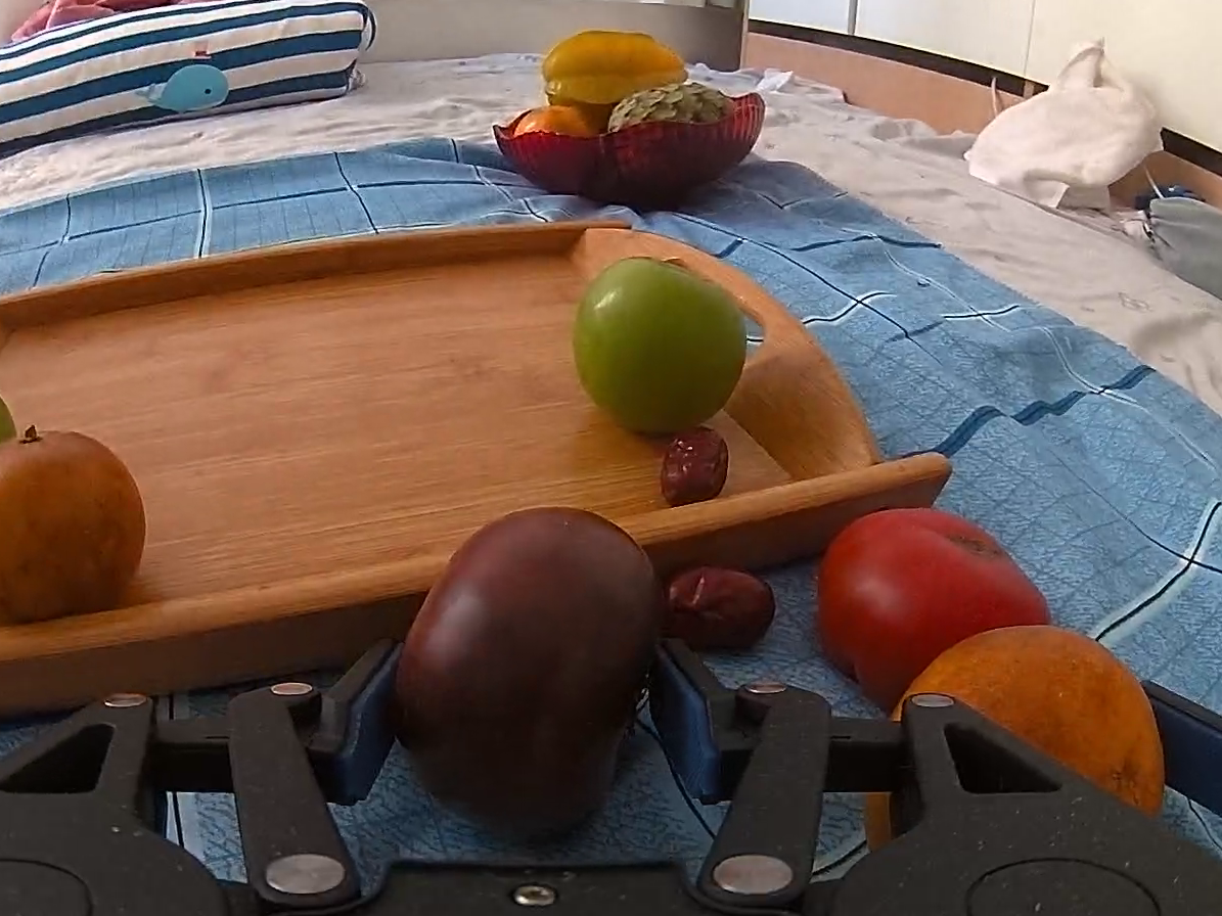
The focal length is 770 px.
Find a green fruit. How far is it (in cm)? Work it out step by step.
Location: (659, 338)
Opposite edges: (577, 310), (734, 387)
Size in the image = √((734 - 577)² + (387 - 310)²) = 175 px
Real size ≈ 5.8 cm
Depth = focal length × real size / size in the image = 770 × 5.8 / 175 = 25.5 cm
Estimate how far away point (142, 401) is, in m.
0.269
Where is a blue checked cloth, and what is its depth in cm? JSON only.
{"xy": [1164, 537], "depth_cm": 21.8}
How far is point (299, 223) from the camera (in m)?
0.463
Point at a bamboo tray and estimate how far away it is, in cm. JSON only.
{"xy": [318, 417], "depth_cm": 26.3}
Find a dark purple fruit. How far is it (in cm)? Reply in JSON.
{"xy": [528, 652], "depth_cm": 11.4}
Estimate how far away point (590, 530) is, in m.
0.131
